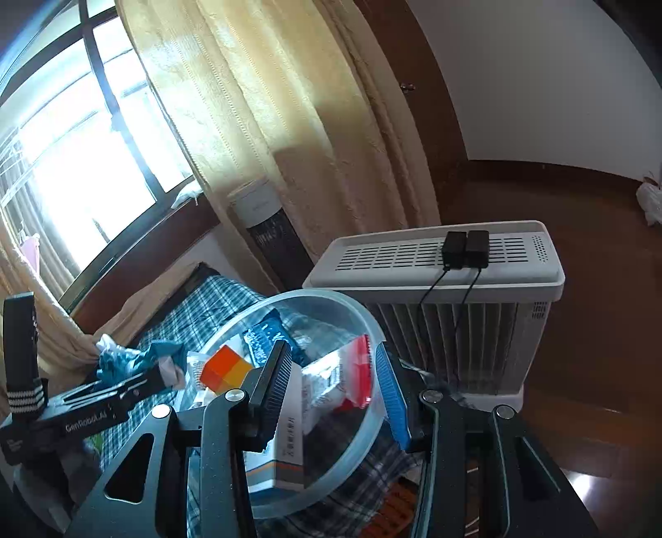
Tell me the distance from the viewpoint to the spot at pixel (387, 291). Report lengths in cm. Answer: 47.5 cm
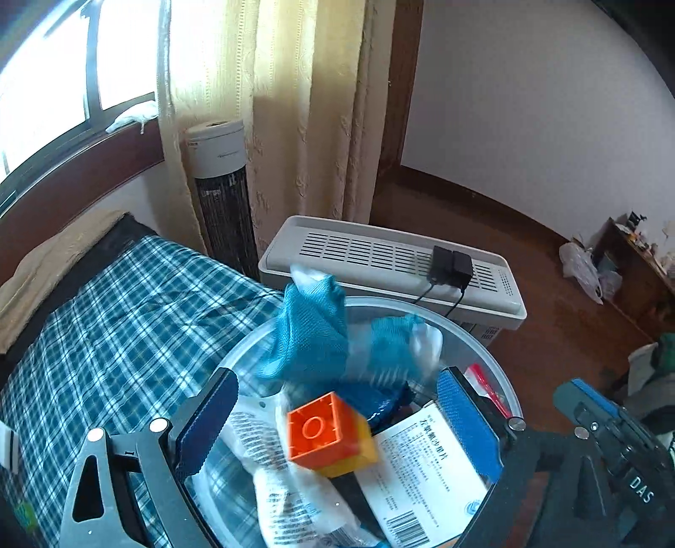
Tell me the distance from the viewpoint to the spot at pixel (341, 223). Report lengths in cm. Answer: 57.5 cm
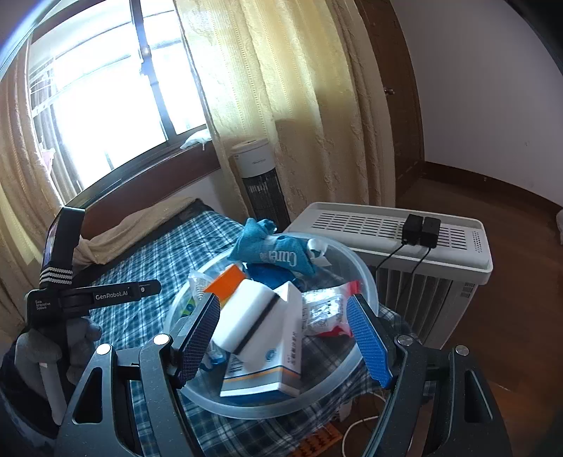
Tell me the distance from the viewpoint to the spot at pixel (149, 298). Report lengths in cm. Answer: 30.0 cm
